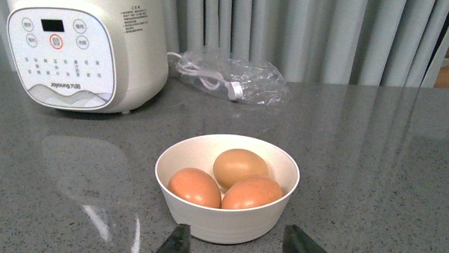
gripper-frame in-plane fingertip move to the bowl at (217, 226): left by 0.001 metres, down by 0.077 metres
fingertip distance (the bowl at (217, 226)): 0.118 metres
